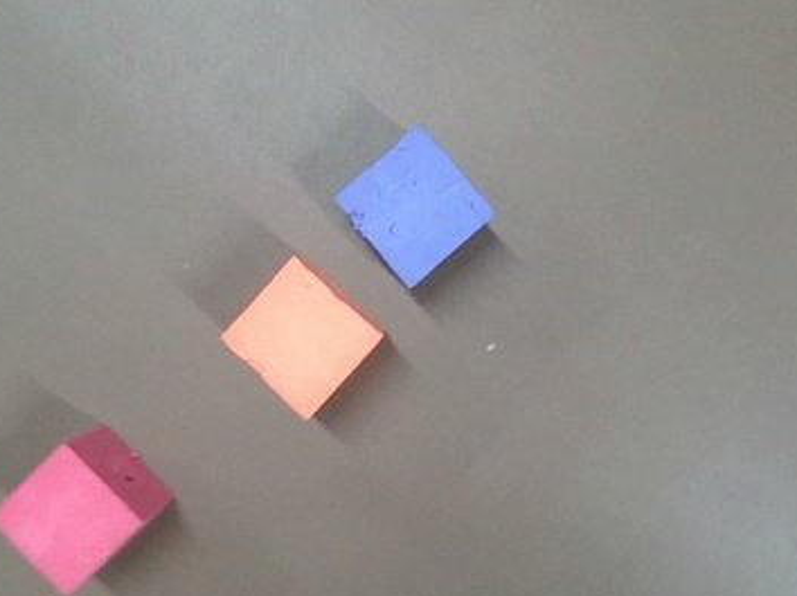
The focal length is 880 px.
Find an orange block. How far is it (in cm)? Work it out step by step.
Pixel: (300, 333)
Edge pixels: (257, 298), (346, 377)
Size in pixels = √((346 − 257)² + (377 − 298)²) = 119 px
Actual size ≈ 6.2 cm
Distance from the camera = focal length × actual size / size in pixels = 880 × 6.2 / 119 = 45.8 cm
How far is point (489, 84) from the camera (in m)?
0.50
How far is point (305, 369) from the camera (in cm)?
45.3
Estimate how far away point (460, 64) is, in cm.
50.3
